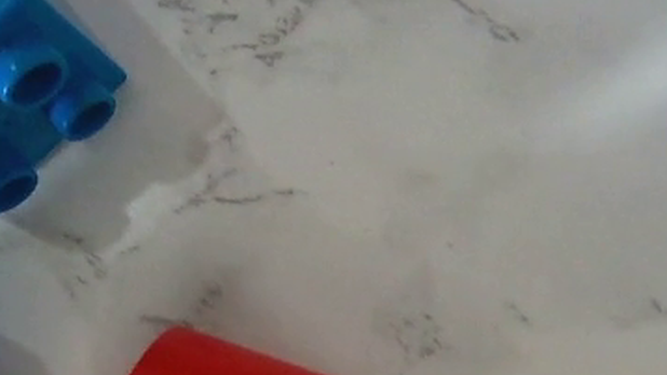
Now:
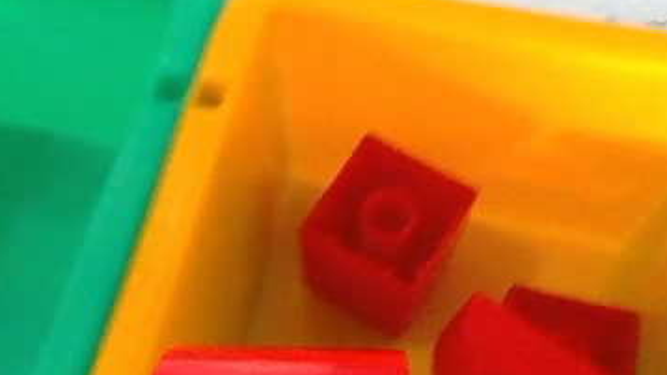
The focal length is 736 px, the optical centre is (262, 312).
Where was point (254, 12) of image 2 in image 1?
out of view
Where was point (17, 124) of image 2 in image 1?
out of view
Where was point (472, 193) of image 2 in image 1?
out of view
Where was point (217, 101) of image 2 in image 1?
out of view
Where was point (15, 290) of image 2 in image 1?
out of view
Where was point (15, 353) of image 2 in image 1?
out of view
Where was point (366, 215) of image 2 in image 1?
out of view
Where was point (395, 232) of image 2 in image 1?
out of view
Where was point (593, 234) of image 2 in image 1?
out of view
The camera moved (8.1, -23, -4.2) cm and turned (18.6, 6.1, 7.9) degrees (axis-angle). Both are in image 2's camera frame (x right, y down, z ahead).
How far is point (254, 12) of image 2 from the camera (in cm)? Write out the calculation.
Same point in image 1: out of view, so can't triangulate
Estimated depth ≈ 15.7 cm
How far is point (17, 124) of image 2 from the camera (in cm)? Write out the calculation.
Same point in image 1: out of view, so can't triangulate
Estimated depth ≈ 24.3 cm
